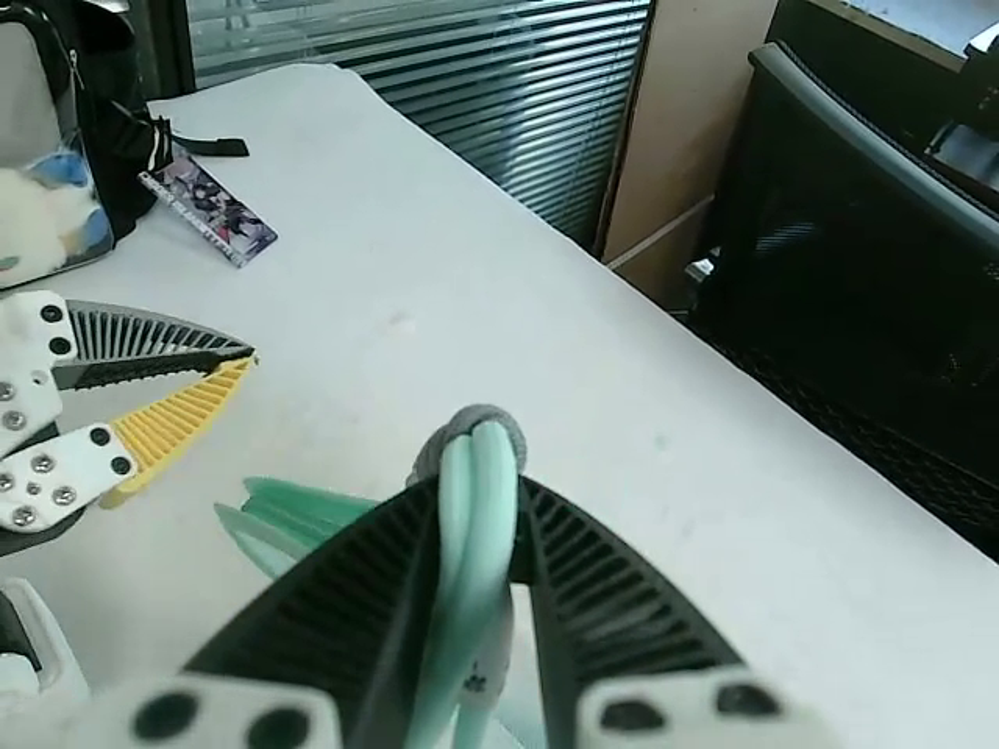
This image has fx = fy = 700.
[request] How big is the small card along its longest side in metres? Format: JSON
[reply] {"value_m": 0.09}
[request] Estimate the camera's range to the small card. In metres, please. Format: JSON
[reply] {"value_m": 0.56}
